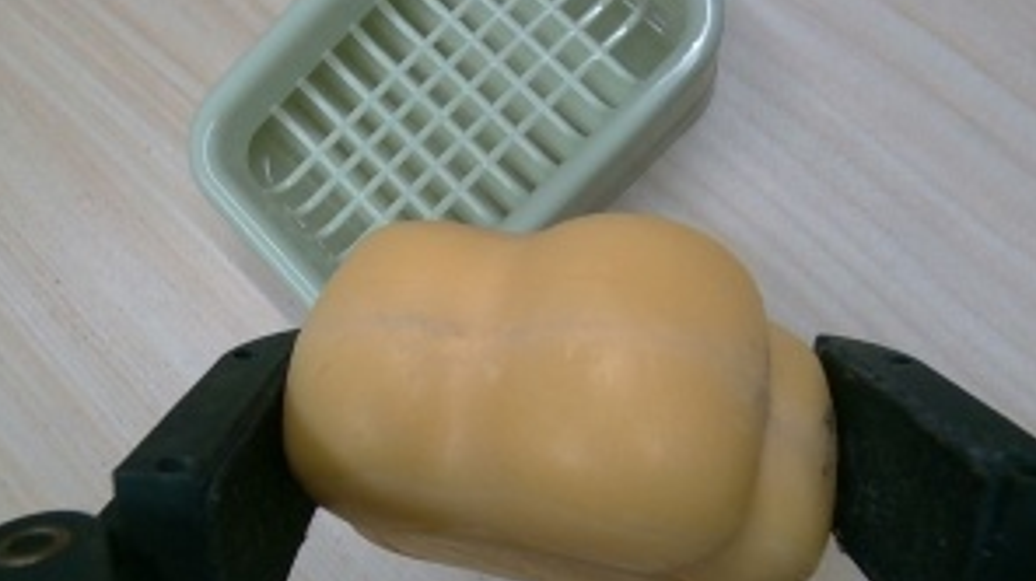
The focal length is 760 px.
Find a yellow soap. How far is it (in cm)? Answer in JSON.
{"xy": [561, 407], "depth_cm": 7.0}
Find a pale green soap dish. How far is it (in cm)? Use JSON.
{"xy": [477, 75], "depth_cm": 19.6}
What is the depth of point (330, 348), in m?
0.078
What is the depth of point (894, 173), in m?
0.191
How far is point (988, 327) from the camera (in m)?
0.184
